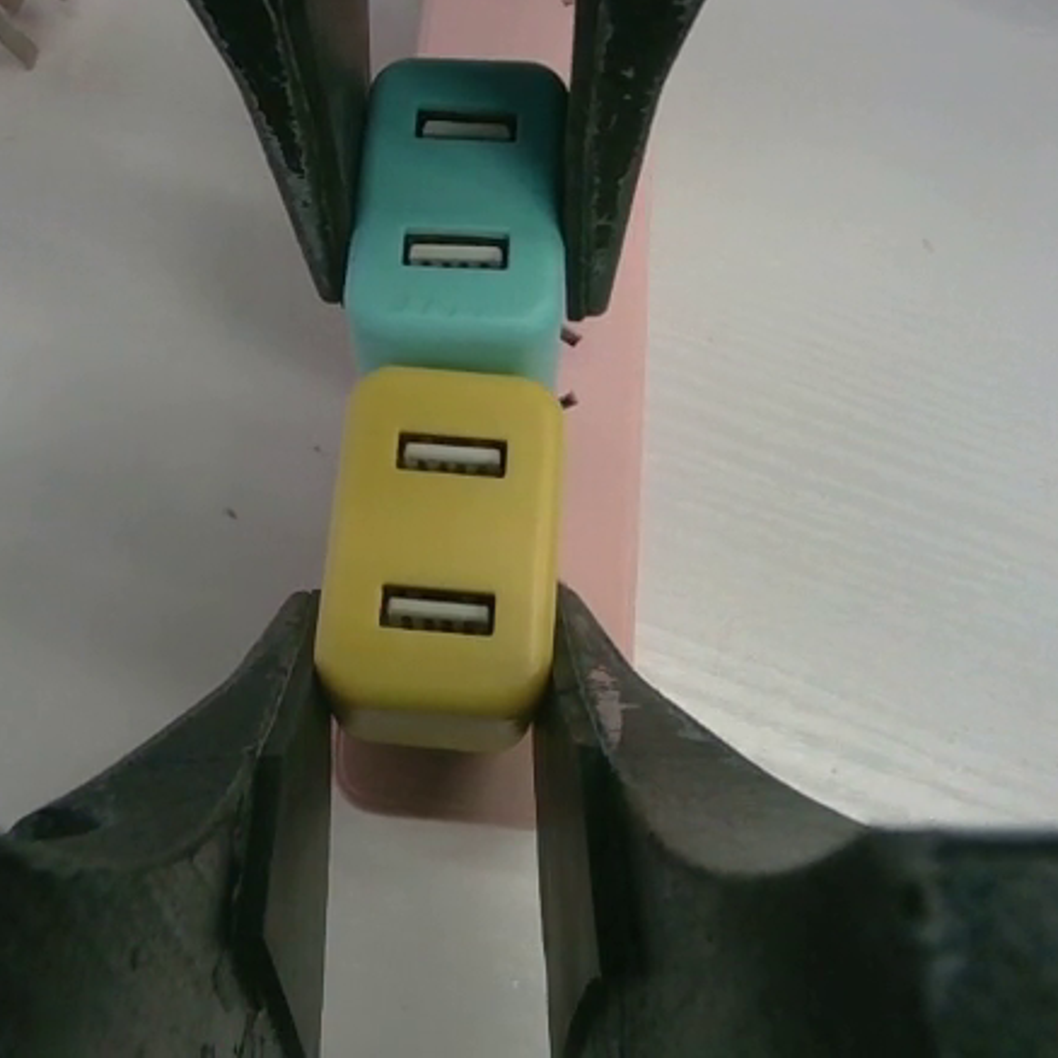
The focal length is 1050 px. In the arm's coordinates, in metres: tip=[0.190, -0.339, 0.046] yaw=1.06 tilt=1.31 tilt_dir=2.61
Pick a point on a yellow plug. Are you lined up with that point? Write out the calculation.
Yellow plug: at (440, 564)
Where the gripper would land if it went straight down: (441, 611)
Error right in the picture ≈ -0.002 m
Error up in the picture ≈ -0.005 m (measured in the arm's xy plane; from this camera angle, the point appears above the landing spot)
Picture right, in the arm's axes = (cos(yaw), sin(yaw)) = (cos(1.06), sin(1.06)) = (0.489, 0.872)
Picture up, in the arm's axes = (-sin(yaw), cos(yaw)) = (-0.872, 0.489)
Move = error right × picture right + error up × picture up = -0.002 × (0.489, 0.872) + (-0.005) × (-0.872, 0.489) = (0.003, -0.004) m
Goal = tip + move = (0.190, -0.339) + (0.003, -0.004) = (0.193, -0.343) m
Length of the move = √(0.003² + (-0.004)²) = 0.005 m
Lined up (within 0.02 m)? 0.005 < 0.02, so yes
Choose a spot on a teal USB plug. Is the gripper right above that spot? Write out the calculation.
Teal USB plug: at (455, 271)
Where the gripper would land if it went straight down: (441, 611)
Error right in the picture ≈ 0.000 m
Error up in the picture ≈ 0.028 m
Picture right, in the arm's axes = (cos(yaw), sin(yaw)) = (cos(1.06), sin(1.06)) = (0.489, 0.872)
Picture up, in the arm's axes = (-sin(yaw), cos(yaw)) = (-0.872, 0.489)
Move = error right × picture right + error up × picture up = 0.000 × (0.489, 0.872) + 0.028 × (-0.872, 0.489) = (-0.024, 0.014) m
Goal = tip + move = (0.190, -0.339) + (-0.024, 0.014) = (0.166, -0.325) m
Length of the move = √((-0.024)² + 0.014²) = 0.028 m
Lined up (within 0.02 m)? 0.028 ≥ 0.02, so no
